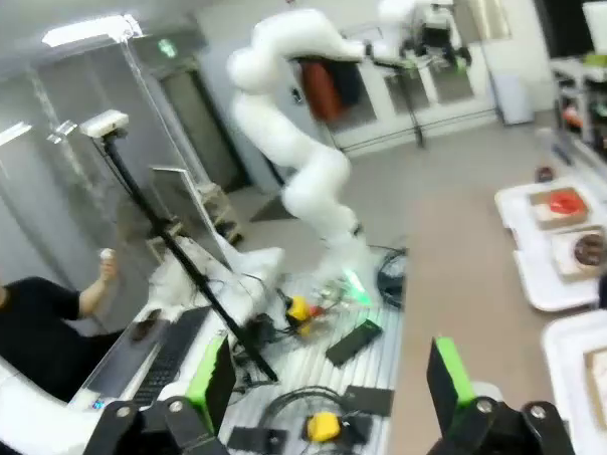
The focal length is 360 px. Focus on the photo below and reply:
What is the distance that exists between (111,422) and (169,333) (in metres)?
1.128

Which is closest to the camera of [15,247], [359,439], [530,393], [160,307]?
[530,393]

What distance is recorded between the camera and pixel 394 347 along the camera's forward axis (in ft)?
2.671

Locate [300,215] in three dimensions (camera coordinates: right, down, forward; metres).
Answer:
(-0.006, -0.031, 0.938)

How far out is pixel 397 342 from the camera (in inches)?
32.42

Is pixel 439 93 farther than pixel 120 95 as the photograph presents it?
Yes

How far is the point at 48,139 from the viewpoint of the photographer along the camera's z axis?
7.246 feet

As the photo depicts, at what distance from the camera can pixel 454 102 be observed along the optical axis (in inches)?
142.46

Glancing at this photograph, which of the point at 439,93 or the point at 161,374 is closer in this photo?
the point at 161,374

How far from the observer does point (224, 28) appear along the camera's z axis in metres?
3.829

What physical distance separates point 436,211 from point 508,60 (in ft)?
10.943

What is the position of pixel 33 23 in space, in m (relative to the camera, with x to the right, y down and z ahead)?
(-2.110, -1.614, 1.968)

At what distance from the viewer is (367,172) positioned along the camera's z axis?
146.07 inches

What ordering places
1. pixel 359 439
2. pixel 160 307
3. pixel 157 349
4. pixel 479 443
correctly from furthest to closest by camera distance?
pixel 160 307
pixel 157 349
pixel 359 439
pixel 479 443

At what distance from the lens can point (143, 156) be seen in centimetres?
325.4

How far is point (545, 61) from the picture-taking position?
3033 millimetres

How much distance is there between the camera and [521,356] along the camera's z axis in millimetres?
488

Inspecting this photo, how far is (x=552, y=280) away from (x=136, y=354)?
117.4cm

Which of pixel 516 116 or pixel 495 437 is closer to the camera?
pixel 495 437

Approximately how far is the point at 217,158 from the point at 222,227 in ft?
3.792

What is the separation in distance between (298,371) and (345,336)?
14.7 cm

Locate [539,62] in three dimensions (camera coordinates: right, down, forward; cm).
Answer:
(250.4, -179.2, 306.4)

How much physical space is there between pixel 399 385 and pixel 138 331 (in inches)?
38.89
